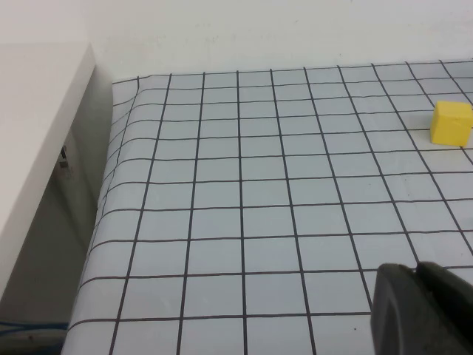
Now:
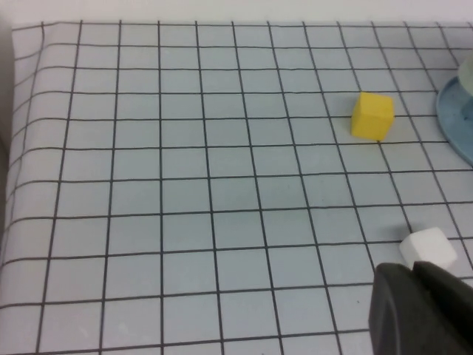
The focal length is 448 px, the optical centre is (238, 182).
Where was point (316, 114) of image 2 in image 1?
[393, 128]
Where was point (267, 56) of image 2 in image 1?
[338, 88]
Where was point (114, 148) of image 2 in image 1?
[197, 158]
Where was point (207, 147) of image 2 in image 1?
[284, 156]
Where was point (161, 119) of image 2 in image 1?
[240, 136]
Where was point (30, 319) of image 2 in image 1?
[114, 290]
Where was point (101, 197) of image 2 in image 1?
[185, 195]
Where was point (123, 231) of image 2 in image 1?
[205, 221]
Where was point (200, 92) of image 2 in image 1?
[276, 116]
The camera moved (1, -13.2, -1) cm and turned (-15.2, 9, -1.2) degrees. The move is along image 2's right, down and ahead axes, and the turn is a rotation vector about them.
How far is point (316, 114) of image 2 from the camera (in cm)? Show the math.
Same point in image 1: (393, 128)
Lens distortion: small
Without the rotation = (393, 128) rotated by (15.2, -9, 1.2) degrees = (327, 8)
Parallax in y = 8 − 114 = -106 px
Pixels from centre = 8 − 182 = -174 px
Depth = (focal length × move down − pixels from centre × move ahead) / parallax = (448 × (-13.2) − (-174) × (-1)) / (-106) = (-5913.6 − 174) / (-106) = -6087.6 / (-106) = 57.4 cm
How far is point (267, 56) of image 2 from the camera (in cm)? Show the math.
Same point in image 1: (338, 88)
Lens distortion: small
Without the rotation = (338, 88) rotated by (15.2, -9, 1.2) degrees = (275, -41)
Parallax in y = -41 − 56 = -97 px
Pixels from centre = -41 − 182 = -223 px
Depth = (focal length × move down − pixels from centre × move ahead) / parallax = (448 × (-13.2) − (-223) × (-1)) / (-97) = (-5913.6 − 223) / (-97) = -6136.6 / (-97) = 63.3 cm
